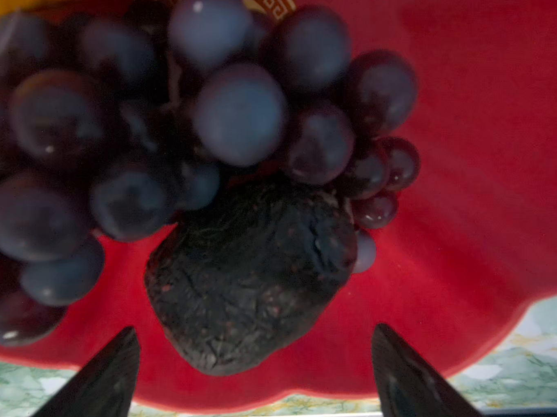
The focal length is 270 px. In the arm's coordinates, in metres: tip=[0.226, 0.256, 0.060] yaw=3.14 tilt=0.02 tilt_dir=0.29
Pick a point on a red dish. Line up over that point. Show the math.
Red dish: at (505, 21)
Going straight down, the gripper lands at: (250, 242)
Offset right in the image ≈ 0.076 m
Offset up in the image ≈ 0.092 m
Image right, in the arm's axes = (cos(yaw), sin(yaw)) = (cos(3.14), sin(3.14)) = (-1.000, 0.002)
Image up, in the arm's axes = (-sin(yaw), cos(yaw)) = (-0.002, -1.000)
Move = offset right × image right + offset up × image up = 0.076 × (-1.000, 0.002) + 0.092 × (-0.002, -1.000) = (-0.076, -0.092) m
New position = tip + move = (0.226, 0.256) + (-0.076, -0.092) = (0.150, 0.164) m
Length of the move = √((-0.076)² + (-0.092)²) = 0.119 m
Already lined up (within 0.02 m)? 0.119 ≥ 0.02, so no
